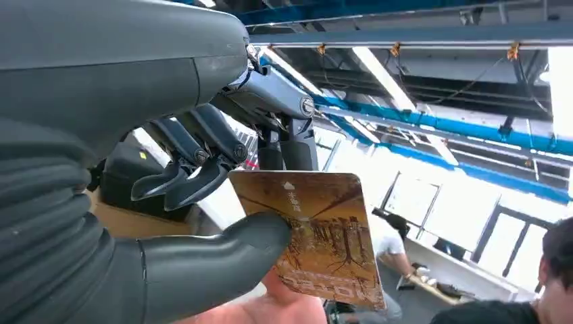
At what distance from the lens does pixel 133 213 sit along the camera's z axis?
0.683m
